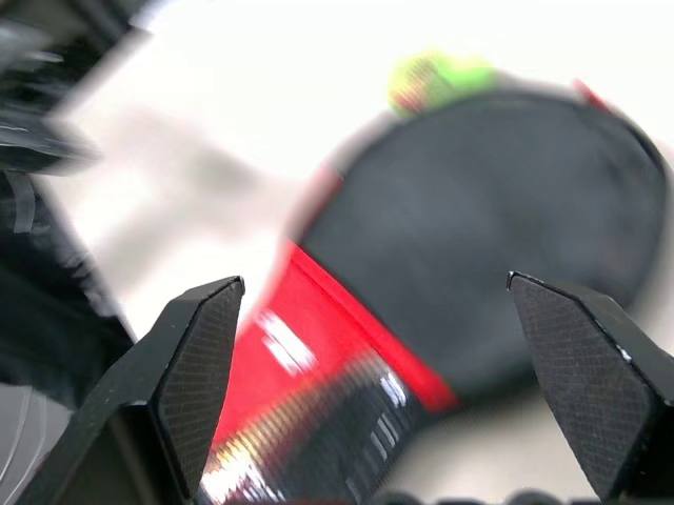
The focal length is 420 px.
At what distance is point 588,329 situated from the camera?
0.240 feet

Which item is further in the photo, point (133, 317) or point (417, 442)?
point (133, 317)

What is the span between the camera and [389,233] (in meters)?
0.221

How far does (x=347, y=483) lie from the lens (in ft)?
0.553

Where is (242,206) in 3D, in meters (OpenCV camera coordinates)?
(-0.063, -0.032, 0.294)

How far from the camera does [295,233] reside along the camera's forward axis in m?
0.253

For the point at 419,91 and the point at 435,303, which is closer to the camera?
the point at 435,303

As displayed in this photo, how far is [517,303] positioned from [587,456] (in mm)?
37

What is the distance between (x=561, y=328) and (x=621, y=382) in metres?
0.018

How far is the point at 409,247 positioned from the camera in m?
0.211

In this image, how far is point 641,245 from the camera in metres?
0.162

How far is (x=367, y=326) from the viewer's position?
198 millimetres

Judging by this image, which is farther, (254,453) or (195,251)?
(195,251)

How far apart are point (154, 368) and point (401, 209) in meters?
0.178

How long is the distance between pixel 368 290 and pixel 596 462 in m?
0.141

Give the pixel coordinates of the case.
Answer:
(474,242)

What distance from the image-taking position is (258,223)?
0.279 meters

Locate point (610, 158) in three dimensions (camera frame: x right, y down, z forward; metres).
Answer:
(0.124, -0.042, 0.182)
